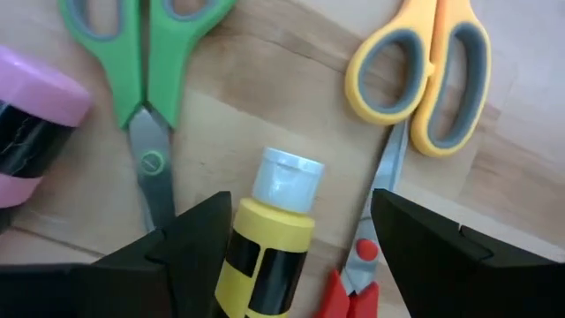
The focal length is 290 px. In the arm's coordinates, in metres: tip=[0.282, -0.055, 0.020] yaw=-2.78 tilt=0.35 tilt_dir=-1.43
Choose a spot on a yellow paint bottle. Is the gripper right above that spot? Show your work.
Yellow paint bottle: at (269, 243)
Spot straight below the gripper: (304, 202)
Error right in the picture ≈ -0.015 m
Error up in the picture ≈ -0.015 m
Picture right, in the arm's axes = (cos(yaw), sin(yaw)) = (cos(-2.78), sin(-2.78)) = (-0.935, -0.354)
Picture up, in the arm's axes = (-sin(yaw), cos(yaw)) = (0.354, -0.935)
Move = error right × picture right + error up × picture up = -0.015 × (-0.935, -0.354) + (-0.015) × (0.354, -0.935) = (0.009, 0.019) m
Goal = tip + move = (0.282, -0.055) + (0.009, 0.019) = (0.291, -0.036) m
Distance to move = √(0.009² + 0.019²) = 0.021 m
Lined up (within 0.02 m)? 0.021 ≥ 0.02, so no
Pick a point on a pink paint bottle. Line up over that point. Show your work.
Pink paint bottle: at (35, 124)
Spot straight below the gripper: (304, 202)
Error right in the picture ≈ -0.098 m
Error up in the picture ≈ 0.030 m
Picture right, in the arm's axes = (cos(yaw), sin(yaw)) = (cos(-2.78), sin(-2.78)) = (-0.935, -0.354)
Picture up, in the arm's axes = (-sin(yaw), cos(yaw)) = (0.354, -0.935)
Move = error right × picture right + error up × picture up = -0.098 × (-0.935, -0.354) + 0.030 × (0.354, -0.935) = (0.102, 0.007) m
Goal = tip + move = (0.282, -0.055) + (0.102, 0.007) = (0.384, -0.048) m
Distance to move = √(0.102² + 0.007²) = 0.102 m
Lined up to begin with (within 0.02 m)? 0.102 ≥ 0.02, so no
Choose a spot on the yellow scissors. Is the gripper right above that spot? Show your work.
Yellow scissors: at (424, 79)
Spot straight below the gripper: (304, 202)
Error right in the picture ≈ 0.058 m
Error up in the picture ≈ 0.055 m
Picture right, in the arm's axes = (cos(yaw), sin(yaw)) = (cos(-2.78), sin(-2.78)) = (-0.935, -0.354)
Picture up, in the arm's axes = (-sin(yaw), cos(yaw)) = (0.354, -0.935)
Move = error right × picture right + error up × picture up = 0.058 × (-0.935, -0.354) + 0.055 × (0.354, -0.935) = (-0.035, -0.072) m
Goal = tip + move = (0.282, -0.055) + (-0.035, -0.072) = (0.247, -0.127) m
Distance to move = √((-0.035)² + (-0.072)²) = 0.080 m
Lined up (within 0.02 m)? 0.080 ≥ 0.02, so no
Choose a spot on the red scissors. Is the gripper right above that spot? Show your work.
Red scissors: at (349, 283)
Spot straight below the gripper: (304, 202)
Error right in the picture ≈ 0.027 m
Error up in the picture ≈ -0.045 m
Picture right, in the arm's axes = (cos(yaw), sin(yaw)) = (cos(-2.78), sin(-2.78)) = (-0.935, -0.354)
Picture up, in the arm's axes = (-sin(yaw), cos(yaw)) = (0.354, -0.935)
Move = error right × picture right + error up × picture up = 0.027 × (-0.935, -0.354) + (-0.045) × (0.354, -0.935) = (-0.041, 0.033) m
Goal = tip + move = (0.282, -0.055) + (-0.041, 0.033) = (0.241, -0.022) m
Distance to move = √((-0.041)² + 0.033²) = 0.053 m
Lined up (within 0.02 m)? 0.053 ≥ 0.02, so no
